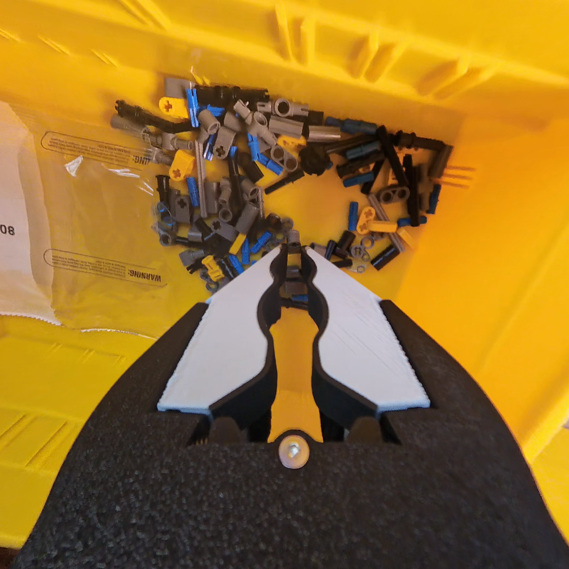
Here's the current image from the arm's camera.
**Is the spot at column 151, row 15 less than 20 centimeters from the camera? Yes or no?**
yes

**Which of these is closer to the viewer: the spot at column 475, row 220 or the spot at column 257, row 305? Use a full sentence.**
Out of the spot at column 475, row 220 and the spot at column 257, row 305, closest to the camera is the spot at column 257, row 305.

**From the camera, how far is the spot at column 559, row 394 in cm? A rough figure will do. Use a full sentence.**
The spot at column 559, row 394 lies at roughly 8 centimeters from the camera.

